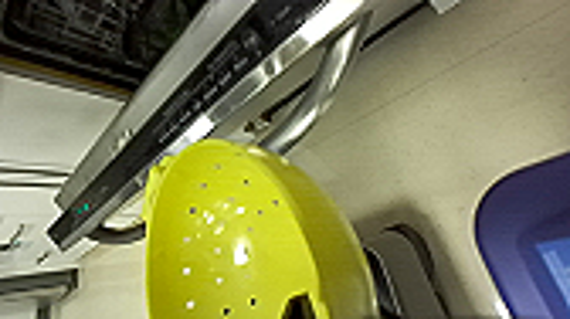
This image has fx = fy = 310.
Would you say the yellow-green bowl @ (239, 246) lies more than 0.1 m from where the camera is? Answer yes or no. Yes
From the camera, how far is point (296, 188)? 0.124 m
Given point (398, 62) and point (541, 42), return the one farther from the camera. Point (398, 62)
